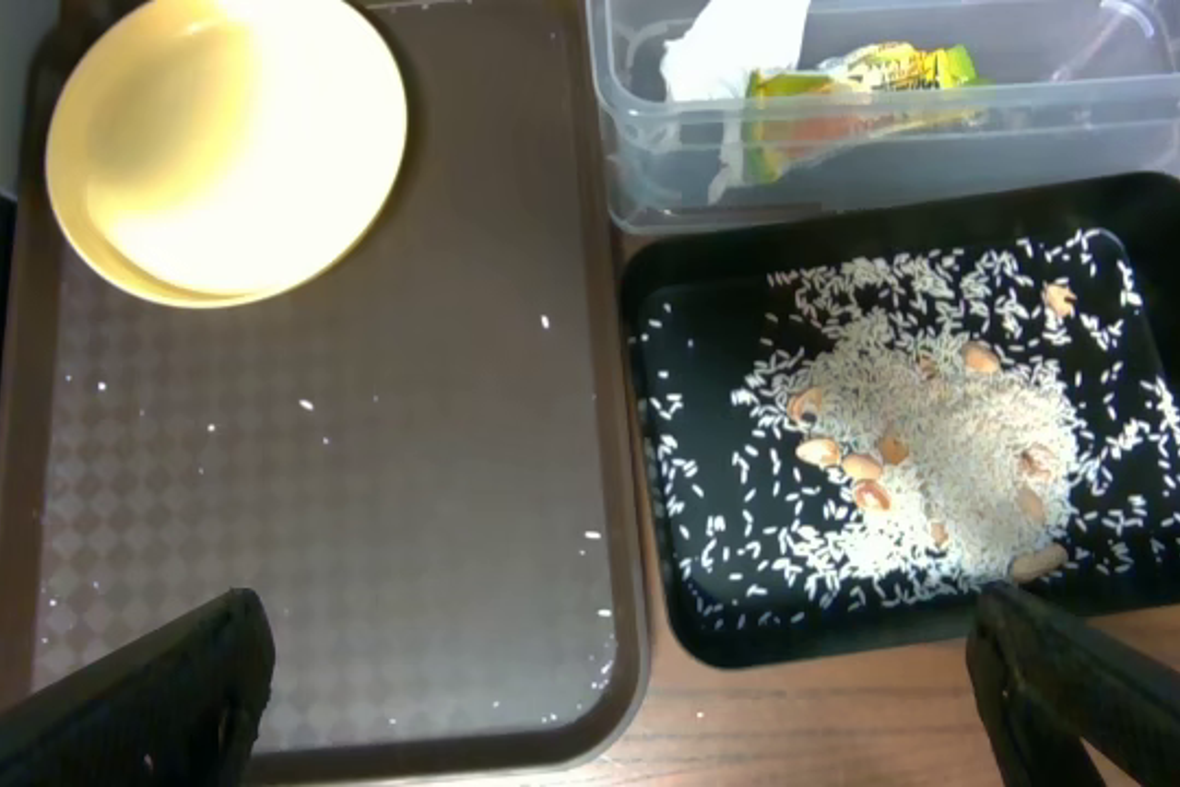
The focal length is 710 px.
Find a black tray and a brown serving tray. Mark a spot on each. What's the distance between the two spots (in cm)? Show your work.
Black tray: at (702, 274), depth: about 35.1 cm
Brown serving tray: at (341, 447), depth: about 34.3 cm
Difference in the image plane: about 19.5 cm
Depth difference = 35.1 - 34.3 = 0.8 cm
Distance = sqrt(difference in the image plane^2 + depth difference^2) = sqrt(19.5^2 + 0.8^2) = 19.5 cm
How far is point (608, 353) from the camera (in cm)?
34.4
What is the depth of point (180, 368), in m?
0.352
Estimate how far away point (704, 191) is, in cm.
34.2
